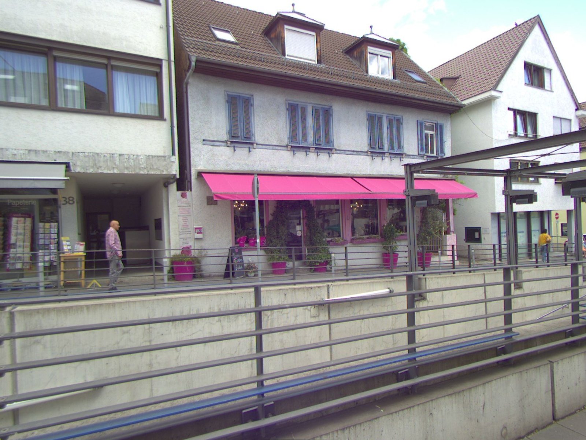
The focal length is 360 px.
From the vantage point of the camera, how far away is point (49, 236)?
950 cm

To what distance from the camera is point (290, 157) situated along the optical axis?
43.7ft

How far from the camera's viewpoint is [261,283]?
32.7ft

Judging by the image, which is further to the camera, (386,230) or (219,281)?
(386,230)

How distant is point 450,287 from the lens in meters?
6.78

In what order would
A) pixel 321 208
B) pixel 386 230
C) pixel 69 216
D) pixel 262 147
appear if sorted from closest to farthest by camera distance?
pixel 69 216 → pixel 262 147 → pixel 386 230 → pixel 321 208

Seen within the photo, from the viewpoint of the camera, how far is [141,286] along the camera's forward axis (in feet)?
30.9

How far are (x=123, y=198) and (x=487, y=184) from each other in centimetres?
1874

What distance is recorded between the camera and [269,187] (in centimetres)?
1153

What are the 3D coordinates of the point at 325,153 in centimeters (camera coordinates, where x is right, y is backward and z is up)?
(129, -1410, 251)

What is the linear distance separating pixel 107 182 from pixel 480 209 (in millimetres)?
17887

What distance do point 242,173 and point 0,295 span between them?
700 centimetres

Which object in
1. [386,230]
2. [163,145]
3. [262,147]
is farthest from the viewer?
[386,230]

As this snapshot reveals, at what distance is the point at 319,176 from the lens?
13535 millimetres

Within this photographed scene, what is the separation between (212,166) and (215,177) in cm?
75

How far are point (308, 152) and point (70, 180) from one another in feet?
25.6

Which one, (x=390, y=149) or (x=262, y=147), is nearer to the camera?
(x=262, y=147)

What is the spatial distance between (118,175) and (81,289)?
3499 mm

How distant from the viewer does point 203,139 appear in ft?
38.7

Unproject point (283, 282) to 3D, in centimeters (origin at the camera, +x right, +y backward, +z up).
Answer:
(-27, -1018, -170)

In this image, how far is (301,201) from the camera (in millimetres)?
13366

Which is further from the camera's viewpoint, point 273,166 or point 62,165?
point 273,166

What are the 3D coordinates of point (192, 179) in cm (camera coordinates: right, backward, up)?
(-321, -1160, 124)
